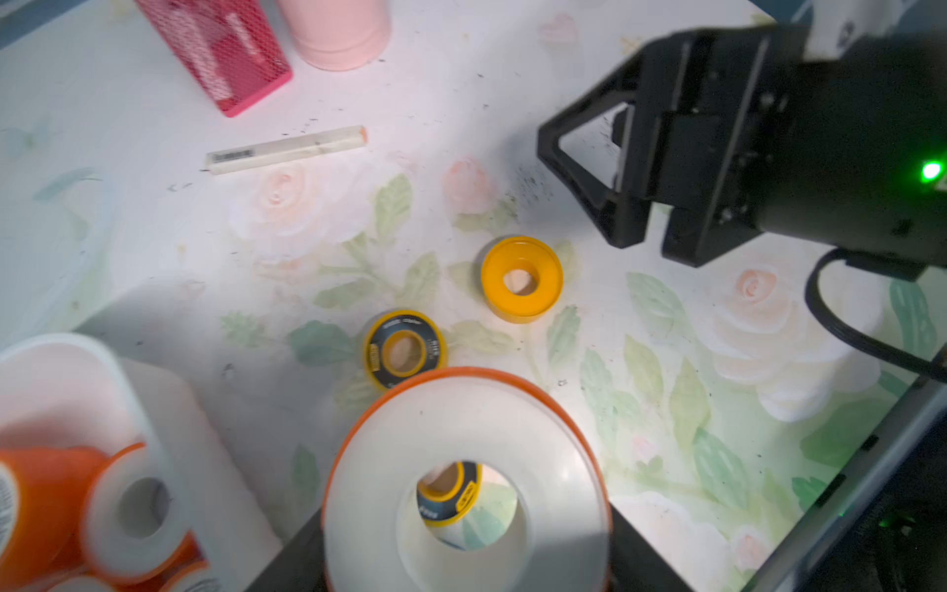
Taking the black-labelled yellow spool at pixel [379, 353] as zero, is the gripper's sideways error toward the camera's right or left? right
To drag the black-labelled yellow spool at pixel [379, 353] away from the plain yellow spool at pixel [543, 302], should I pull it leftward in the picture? yes
